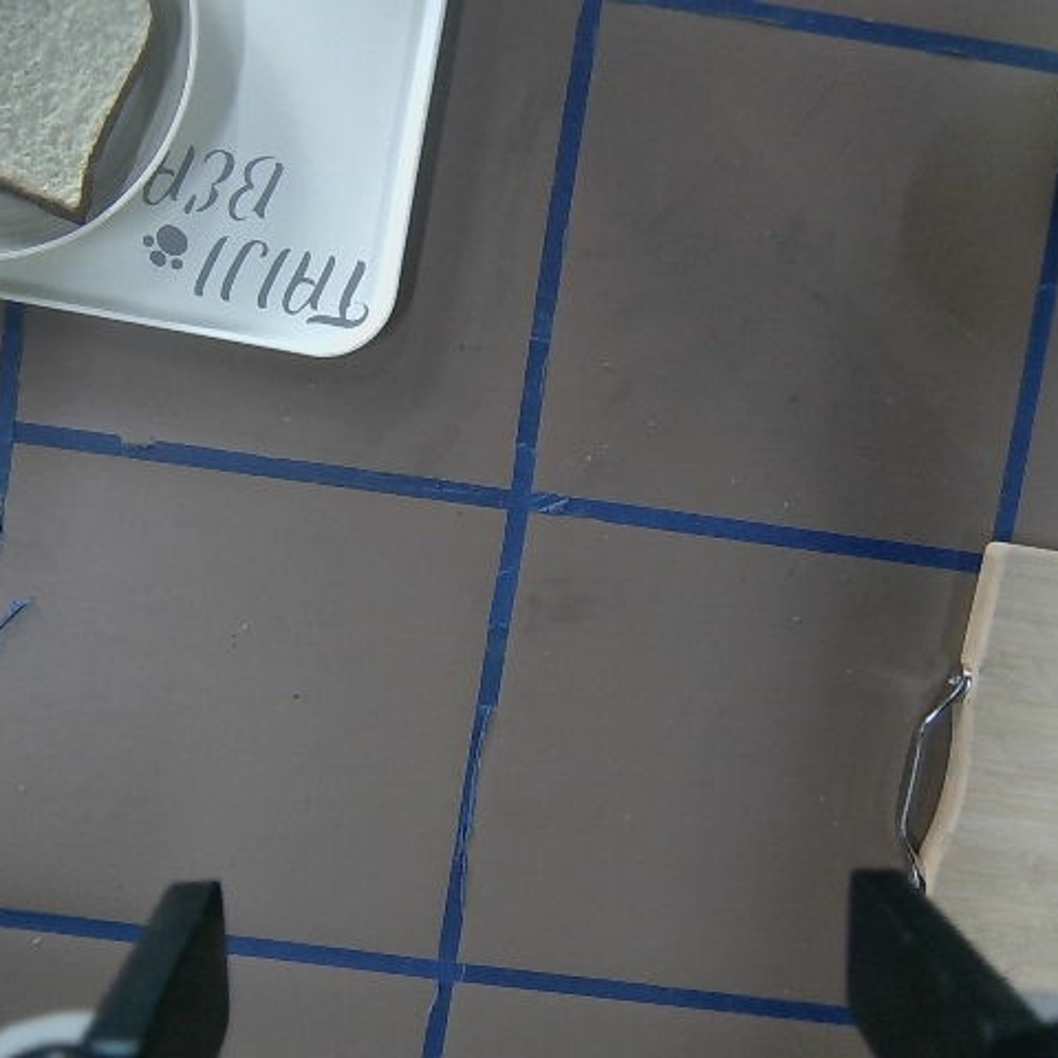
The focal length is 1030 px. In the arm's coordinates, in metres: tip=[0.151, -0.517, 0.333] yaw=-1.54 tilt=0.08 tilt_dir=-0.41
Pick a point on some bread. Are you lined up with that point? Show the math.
Bread: at (5, 89)
Spot straight below the gripper: (458, 623)
Error right in the image ~ -0.186 m
Error up in the image ~ 0.237 m
Image right, in the arm's axes = (cos(yaw), sin(yaw)) = (cos(-1.54), sin(-1.54)) = (0.031, -1.000)
Image up, in the arm's axes = (-sin(yaw), cos(yaw)) = (1.000, 0.031)
Move = error right * image right + error up * image up = -0.186 * (0.031, -1.000) + 0.237 * (1.000, 0.031) = (0.231, 0.193) m
Goal = tip + move = (0.151, -0.517) + (0.231, 0.193) = (0.382, -0.324) m
Distance to move = sqrt(0.231**2 + 0.193**2) = 0.301 m
Lined up (within 0.02 m)? 0.301 >= 0.02, so no
